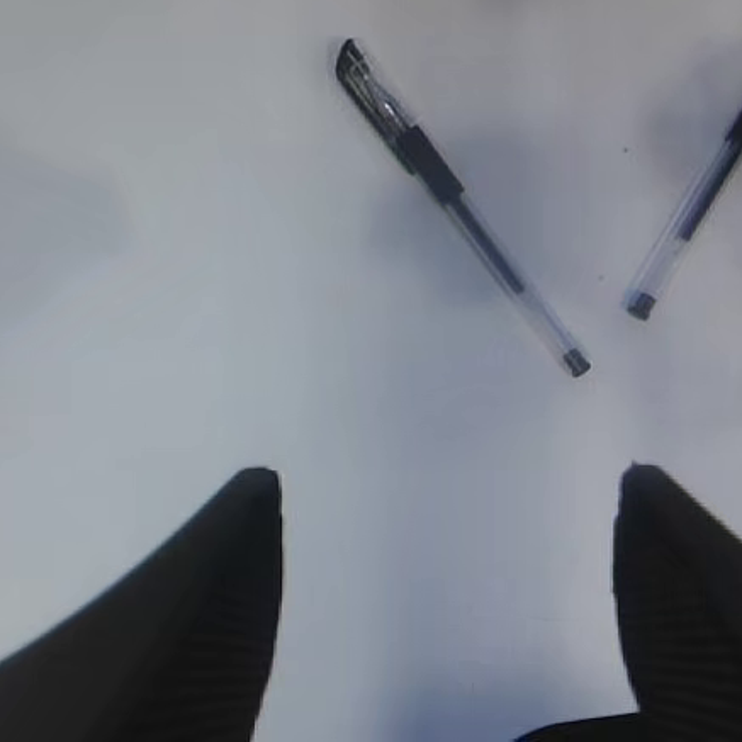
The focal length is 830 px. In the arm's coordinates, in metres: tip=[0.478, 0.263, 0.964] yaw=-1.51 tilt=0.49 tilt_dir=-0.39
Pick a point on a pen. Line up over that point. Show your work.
Pen: pixel (364, 87)
Where the gripper would land: (326, 426)
Offset right in the picture ≈ 0.011 m
Offset up in the picture ≈ 0.125 m
Picture right, in the arm's axes = (cos(yaw), sin(yaw)) = (cos(-1.51), sin(-1.51)) = (0.061, -0.998)
Picture up, in the arm's axes = (-sin(yaw), cos(yaw)) = (0.998, 0.061)
Move = offset right × picture right + offset up × picture up = 0.011 × (0.061, -0.998) + 0.125 × (0.998, 0.061) = (0.125, -0.003) m
Target = tip + move = (0.478, 0.263) + (0.125, -0.003) = (0.603, 0.260) m
Length of the move = √(0.125² + (-0.003)²) = 0.125 m
Lined up already (within 0.02 m)? 0.125 ≥ 0.02, so no
